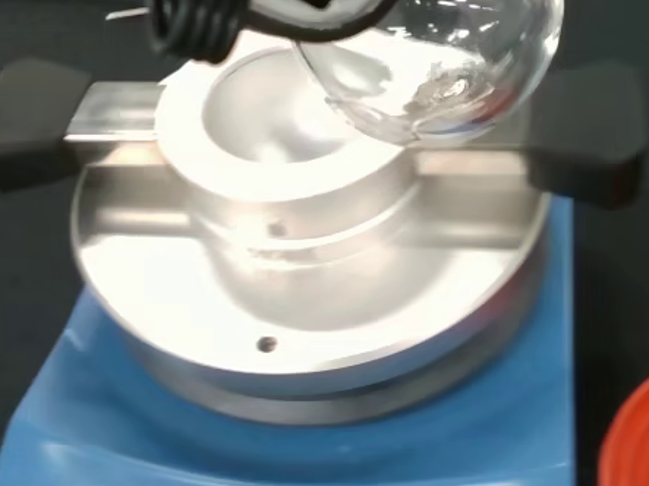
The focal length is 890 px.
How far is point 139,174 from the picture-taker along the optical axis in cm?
27.2

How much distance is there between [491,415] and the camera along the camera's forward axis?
0.25m

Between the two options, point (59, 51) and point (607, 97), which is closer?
point (607, 97)

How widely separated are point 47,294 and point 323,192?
185 mm

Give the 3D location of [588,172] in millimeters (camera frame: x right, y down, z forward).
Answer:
(68, -18, 226)

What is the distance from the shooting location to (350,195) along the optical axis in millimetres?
234

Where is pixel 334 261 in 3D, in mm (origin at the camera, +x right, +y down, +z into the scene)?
(3, 5, 247)

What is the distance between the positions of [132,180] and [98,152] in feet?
0.04

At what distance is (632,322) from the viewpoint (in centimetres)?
32.7

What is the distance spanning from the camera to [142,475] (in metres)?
0.25

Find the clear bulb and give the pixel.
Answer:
[444,37]

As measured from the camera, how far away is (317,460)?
0.25 metres

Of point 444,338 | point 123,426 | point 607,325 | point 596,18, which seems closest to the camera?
point 444,338

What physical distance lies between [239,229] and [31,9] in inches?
12.66

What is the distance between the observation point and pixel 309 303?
240 millimetres

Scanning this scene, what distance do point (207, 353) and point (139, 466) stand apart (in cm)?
4.0

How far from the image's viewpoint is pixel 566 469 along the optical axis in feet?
0.76
